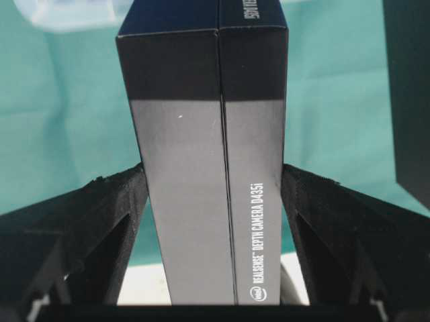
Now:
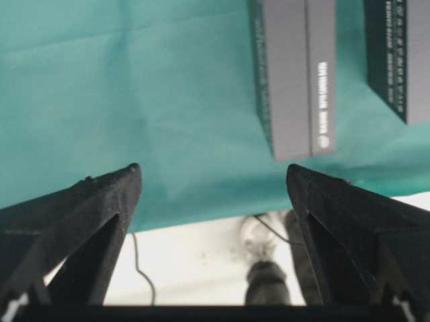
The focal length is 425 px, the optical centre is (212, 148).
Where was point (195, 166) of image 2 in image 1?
hidden
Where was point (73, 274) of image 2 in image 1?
on the gripper
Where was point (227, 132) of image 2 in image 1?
hidden
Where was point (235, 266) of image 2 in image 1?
hidden
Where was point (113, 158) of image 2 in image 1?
hidden
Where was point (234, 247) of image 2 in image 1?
hidden
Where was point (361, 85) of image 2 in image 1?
hidden
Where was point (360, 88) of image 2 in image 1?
hidden
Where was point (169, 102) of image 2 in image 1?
[103, 166]
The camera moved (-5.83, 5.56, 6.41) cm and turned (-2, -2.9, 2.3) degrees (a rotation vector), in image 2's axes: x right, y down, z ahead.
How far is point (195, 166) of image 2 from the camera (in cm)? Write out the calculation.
Same point in image 1: hidden, so can't triangulate
Depth by eye ≈ 47.3 cm
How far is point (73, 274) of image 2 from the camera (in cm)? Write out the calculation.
Same point in image 1: it moves with the camera, so can't triangulate
Depth by eye ≈ 12.7 cm
